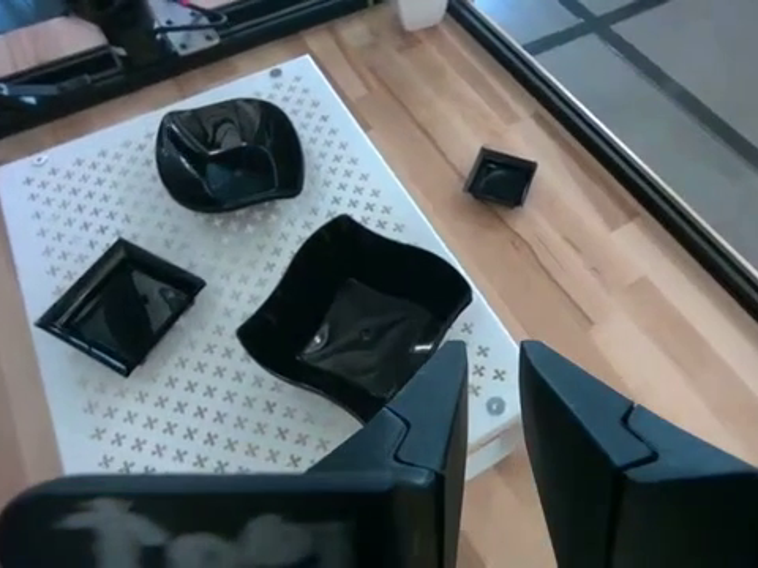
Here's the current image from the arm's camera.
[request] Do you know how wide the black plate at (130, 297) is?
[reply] Roughly 6.0 cm.
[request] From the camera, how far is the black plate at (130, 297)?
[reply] Roughly 28.4 cm.
